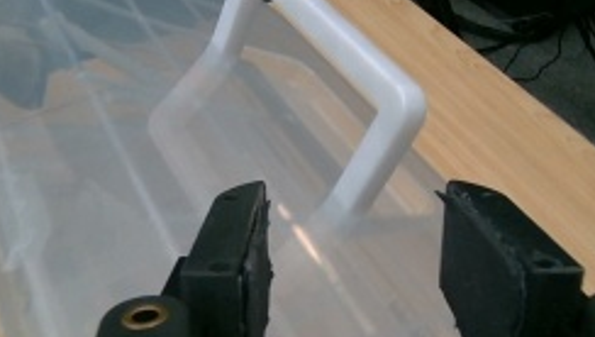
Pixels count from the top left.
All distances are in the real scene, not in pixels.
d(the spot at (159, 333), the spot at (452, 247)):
5.6 cm
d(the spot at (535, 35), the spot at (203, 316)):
184.3 cm
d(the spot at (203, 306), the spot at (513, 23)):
183.1 cm
